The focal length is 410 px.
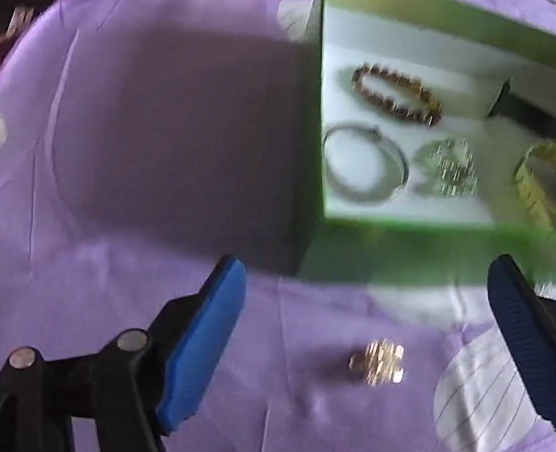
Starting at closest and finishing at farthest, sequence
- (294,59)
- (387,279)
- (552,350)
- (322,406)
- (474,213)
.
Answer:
(552,350) → (322,406) → (387,279) → (474,213) → (294,59)

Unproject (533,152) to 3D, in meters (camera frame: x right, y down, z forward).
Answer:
(0.194, -0.052, 0.268)

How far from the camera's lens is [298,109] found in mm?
272

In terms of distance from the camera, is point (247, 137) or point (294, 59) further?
point (294, 59)

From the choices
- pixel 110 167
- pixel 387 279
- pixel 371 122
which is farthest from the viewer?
pixel 371 122

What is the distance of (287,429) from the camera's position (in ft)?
0.591

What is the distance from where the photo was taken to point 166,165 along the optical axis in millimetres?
236

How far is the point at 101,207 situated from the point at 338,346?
146mm

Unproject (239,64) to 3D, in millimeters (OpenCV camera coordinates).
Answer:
(-31, -116, 285)

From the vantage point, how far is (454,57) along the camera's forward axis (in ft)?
0.998

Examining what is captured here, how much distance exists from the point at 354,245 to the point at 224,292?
0.080 metres

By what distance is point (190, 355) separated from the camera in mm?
85

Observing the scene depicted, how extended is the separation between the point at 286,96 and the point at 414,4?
123 millimetres

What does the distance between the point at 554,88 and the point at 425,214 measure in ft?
0.735

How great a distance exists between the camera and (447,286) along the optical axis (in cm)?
22.0

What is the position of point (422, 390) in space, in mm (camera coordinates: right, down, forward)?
(70, 89, 195)

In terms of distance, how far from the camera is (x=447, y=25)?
0.277 meters

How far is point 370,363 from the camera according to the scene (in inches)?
7.46

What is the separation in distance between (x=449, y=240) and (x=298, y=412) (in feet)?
0.354

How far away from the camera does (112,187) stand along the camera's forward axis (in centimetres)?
22.3

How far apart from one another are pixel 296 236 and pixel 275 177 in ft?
0.149

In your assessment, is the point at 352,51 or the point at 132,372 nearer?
the point at 132,372
